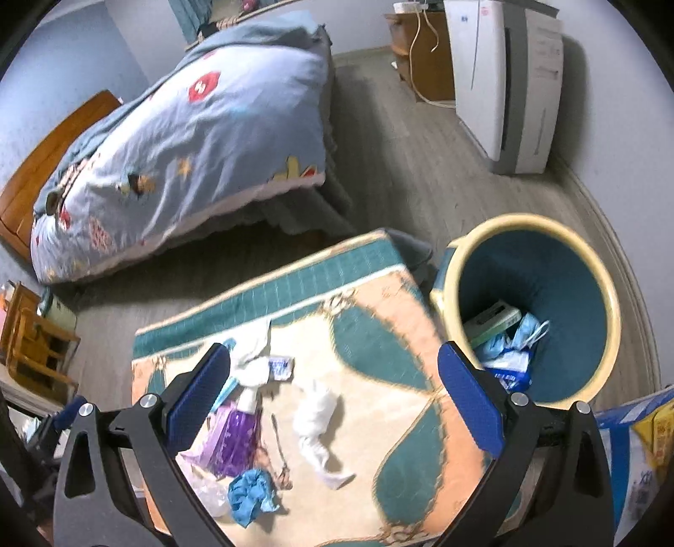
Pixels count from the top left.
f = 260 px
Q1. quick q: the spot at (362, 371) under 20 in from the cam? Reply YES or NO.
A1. YES.

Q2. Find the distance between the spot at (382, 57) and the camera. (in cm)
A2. Roughly 176.4 cm.

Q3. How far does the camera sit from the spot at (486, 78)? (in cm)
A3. The spot at (486, 78) sits about 46.5 cm away.

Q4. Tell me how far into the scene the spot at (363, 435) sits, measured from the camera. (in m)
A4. That's 0.235 m.

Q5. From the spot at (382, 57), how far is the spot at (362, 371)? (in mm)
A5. About 2661 mm, straight-line.

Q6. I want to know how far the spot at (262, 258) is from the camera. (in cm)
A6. Roughly 72.9 cm.

